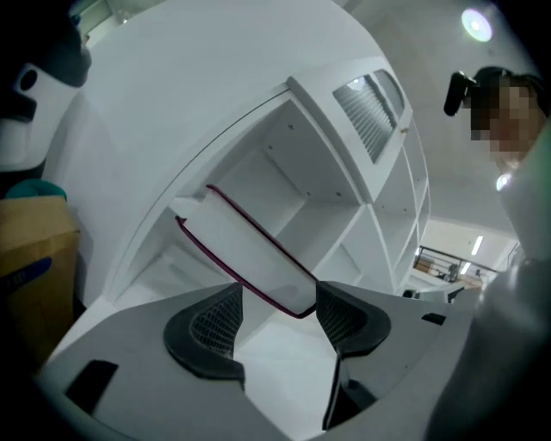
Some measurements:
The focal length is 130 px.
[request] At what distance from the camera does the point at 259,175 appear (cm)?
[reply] Roughly 40.0 cm.
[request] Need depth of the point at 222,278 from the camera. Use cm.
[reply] Roughly 40.0 cm.
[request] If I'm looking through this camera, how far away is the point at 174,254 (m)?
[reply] Roughly 0.332 m.
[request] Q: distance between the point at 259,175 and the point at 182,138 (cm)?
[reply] Roughly 24.5 cm.
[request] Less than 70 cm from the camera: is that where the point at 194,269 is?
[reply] Yes.
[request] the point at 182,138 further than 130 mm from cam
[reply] Yes.
